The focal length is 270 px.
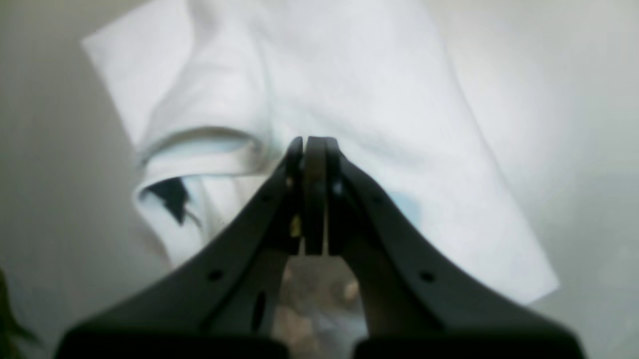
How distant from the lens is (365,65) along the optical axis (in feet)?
0.514

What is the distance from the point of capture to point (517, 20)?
0.152m

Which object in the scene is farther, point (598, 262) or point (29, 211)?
point (29, 211)

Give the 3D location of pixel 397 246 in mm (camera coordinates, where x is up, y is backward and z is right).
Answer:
(-16, -65, 18)

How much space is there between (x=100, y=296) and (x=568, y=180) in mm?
375

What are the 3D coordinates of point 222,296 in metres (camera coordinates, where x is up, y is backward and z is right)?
(-0.022, -0.053, -0.019)

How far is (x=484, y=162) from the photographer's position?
0.517 ft

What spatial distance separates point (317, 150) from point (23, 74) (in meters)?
0.317

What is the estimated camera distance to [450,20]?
160 millimetres

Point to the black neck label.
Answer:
[169,197]

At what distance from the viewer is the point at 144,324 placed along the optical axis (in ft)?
0.149

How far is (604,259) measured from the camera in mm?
152

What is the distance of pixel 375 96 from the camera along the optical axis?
0.152 meters

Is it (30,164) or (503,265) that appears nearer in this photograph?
(503,265)

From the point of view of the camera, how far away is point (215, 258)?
0.063 meters

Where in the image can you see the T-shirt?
(349,85)

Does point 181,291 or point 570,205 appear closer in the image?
point 181,291

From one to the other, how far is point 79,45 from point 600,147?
37.5cm

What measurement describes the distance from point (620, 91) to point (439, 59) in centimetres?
9.5
